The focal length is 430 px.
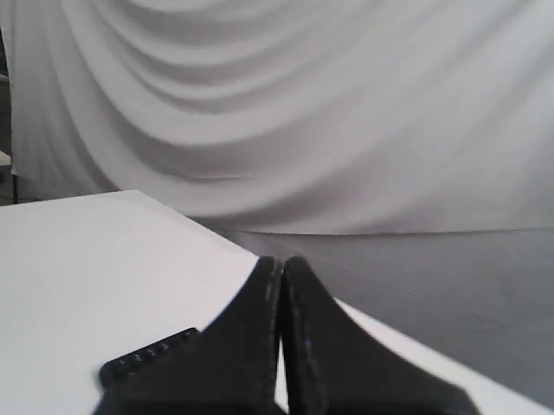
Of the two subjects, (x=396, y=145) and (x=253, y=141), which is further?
(x=253, y=141)

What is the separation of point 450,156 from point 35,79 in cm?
185.4

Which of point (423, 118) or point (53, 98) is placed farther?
point (53, 98)

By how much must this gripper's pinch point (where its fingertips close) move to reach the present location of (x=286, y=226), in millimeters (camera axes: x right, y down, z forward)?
(31, 78, 1207)

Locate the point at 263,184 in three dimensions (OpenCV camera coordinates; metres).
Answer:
(-0.041, -0.018, 1.338)

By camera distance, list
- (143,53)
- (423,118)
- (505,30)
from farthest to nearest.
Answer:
(143,53) → (423,118) → (505,30)

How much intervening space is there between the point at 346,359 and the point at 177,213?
1.013m

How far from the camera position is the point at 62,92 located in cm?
186.6

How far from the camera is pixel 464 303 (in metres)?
1.060

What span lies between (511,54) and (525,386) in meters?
0.756

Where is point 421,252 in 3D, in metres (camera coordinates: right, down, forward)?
(0.372, 0.162, 1.104)

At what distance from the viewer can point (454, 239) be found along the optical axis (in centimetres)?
105.0

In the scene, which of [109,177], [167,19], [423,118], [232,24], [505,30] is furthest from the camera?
[109,177]

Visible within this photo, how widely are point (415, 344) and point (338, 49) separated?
766 mm

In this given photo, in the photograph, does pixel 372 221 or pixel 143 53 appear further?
pixel 143 53

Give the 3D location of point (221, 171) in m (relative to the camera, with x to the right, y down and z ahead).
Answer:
(-0.186, -0.063, 1.430)

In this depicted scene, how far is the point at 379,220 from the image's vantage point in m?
1.152

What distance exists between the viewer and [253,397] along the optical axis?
52 millimetres

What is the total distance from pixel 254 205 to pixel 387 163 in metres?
0.456

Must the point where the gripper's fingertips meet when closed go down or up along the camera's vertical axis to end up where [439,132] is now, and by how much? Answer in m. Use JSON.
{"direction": "up", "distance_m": 0.172}

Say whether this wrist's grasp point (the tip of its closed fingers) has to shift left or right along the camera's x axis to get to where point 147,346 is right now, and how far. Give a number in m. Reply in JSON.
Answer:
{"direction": "left", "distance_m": 0.170}

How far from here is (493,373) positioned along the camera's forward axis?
1.035 metres

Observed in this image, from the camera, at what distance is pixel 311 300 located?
89 millimetres

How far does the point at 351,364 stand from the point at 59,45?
2093 millimetres

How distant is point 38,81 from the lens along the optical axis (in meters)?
1.972

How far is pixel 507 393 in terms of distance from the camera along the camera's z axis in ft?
2.001

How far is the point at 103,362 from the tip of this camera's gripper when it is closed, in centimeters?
51.7
